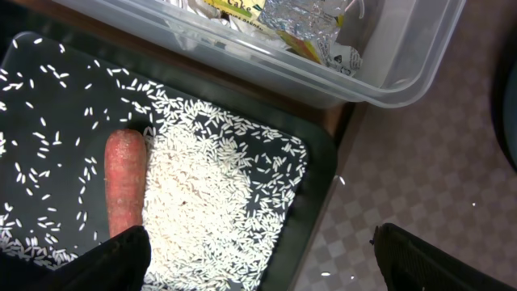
<question>tell me up or down in the wrist image to point at the black tray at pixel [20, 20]</question>
<answer>up</answer>
<question>remaining fingertip advance to the black tray in centimetres? Just the number.</question>
<answer>14.7</answer>
<question>Which way is the black tray from the gripper, left or right?</question>
<answer>left</answer>
